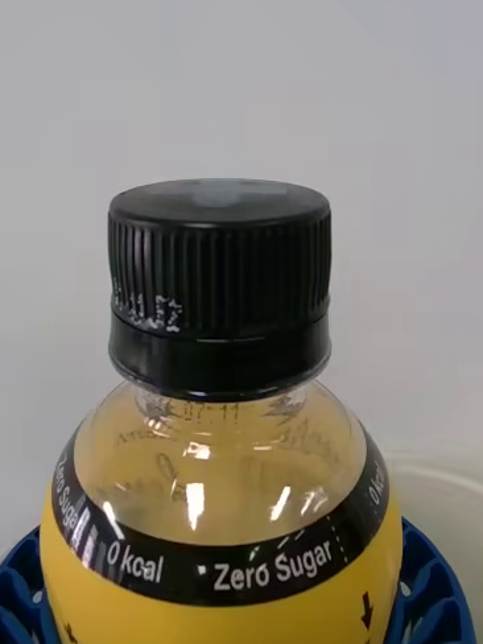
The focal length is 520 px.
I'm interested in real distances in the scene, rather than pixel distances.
Between the spot at pixel (326, 120) and the spot at pixel (238, 85), the distance is 58 millimetres.
The z-distance from the camera to the spot at pixel (238, 85) is 318 millimetres.
Weighing the spot at pixel (403, 462) against the spot at pixel (382, 152) for camera distance, the nearer is the spot at pixel (382, 152).
Relative to the camera, the spot at pixel (326, 53) sits at a depth of 311 millimetres.
distance from the spot at pixel (403, 462) to the spot at pixel (81, 213) is roughly 281 millimetres
The spot at pixel (81, 213) has a depth from the camera of 334 millimetres.
